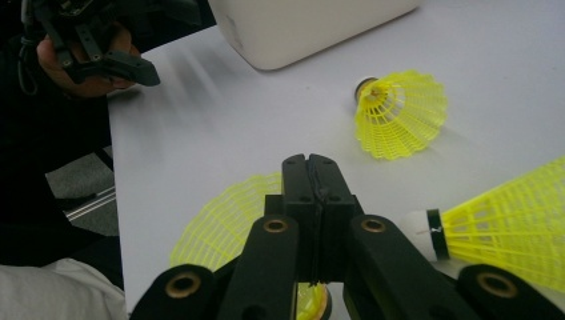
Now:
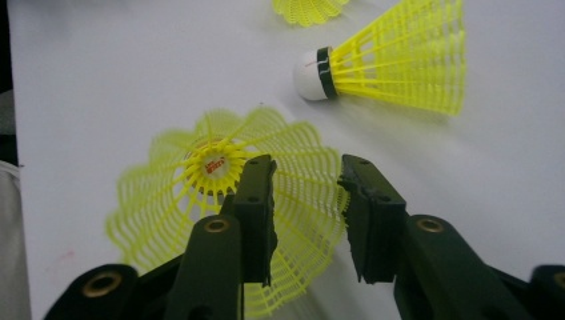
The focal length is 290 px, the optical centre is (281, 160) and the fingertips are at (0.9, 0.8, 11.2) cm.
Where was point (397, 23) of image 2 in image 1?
[524, 195]
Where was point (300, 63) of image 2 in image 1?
[409, 228]
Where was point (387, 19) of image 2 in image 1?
[509, 190]
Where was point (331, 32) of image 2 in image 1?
[420, 168]
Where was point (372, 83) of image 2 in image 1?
[494, 251]
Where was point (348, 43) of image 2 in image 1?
[462, 207]
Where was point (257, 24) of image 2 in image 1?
[340, 153]
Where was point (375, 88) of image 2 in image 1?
[497, 257]
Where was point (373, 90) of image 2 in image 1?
[496, 258]
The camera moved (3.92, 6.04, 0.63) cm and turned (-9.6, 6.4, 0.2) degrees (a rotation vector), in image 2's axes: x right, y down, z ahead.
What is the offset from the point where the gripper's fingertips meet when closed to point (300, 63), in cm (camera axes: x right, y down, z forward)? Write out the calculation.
In image 1: (409, 228)
Lens distortion: small
With the camera's turn undone = (409, 228) rotated by (9.6, -6.4, -0.2) degrees = (370, 176)
Parallax in y = 176 − 63 = 113 px
Pixels from centre = 176 − 160 = 16 px
Depth = (focal length × move down − pixels from centre × move ahead) / parallax = (290 × 6.04 − 16 × 0.63) / 113 = (1751.6 − 10.08) / 113 = 1741.52 / 113 = 15.4 cm
Right of the camera = (x − centre x) × depth / focal length = (300 − 281) × 15.4 / 290 = 1.0 cm
Down from the camera = (y − centre y) × depth / focal length = (63 − 160) × 15.4 / 290 = -5.2 cm
From the fingertips = (right, down, depth) − fingertips = (1.0, -5.2, 15.4) − (0.9, 0.8, 11.2) = (0.1, -6.0, 4.2) cm
Between the fingers? no
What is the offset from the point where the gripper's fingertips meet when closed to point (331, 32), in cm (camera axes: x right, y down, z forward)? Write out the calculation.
In image 1: (420, 168)
Lens distortion: small
With the camera's turn undone = (420, 168) rotated by (9.6, -6.4, -0.2) degrees = (383, 119)
Parallax in y = 119 − 32 = 87 px
Pixels from centre = 119 − 160 = -41 px
Depth = (focal length × move down − pixels from centre × move ahead) / parallax = (290 × 6.04 − (-41) × 0.63) / 87 = (1751.6 − (-25.83)) / 87 = 1777.43 / 87 = 20.4 cm
Right of the camera = (x − centre x) × depth / focal length = (331 − 281) × 20.4 / 290 = 3.5 cm
Down from the camera = (y − centre y) × depth / focal length = (32 − 160) × 20.4 / 290 = -9.0 cm
From the fingertips = (right, down, depth) − fingertips = (3.5, -9.0, 20.4) − (0.9, 0.8, 11.2) = (2.6, -9.8, 9.2) cm
Between the fingers? no
